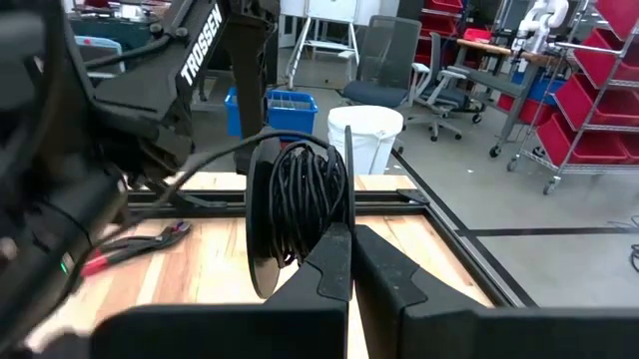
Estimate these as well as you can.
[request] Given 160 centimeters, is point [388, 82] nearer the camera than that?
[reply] no
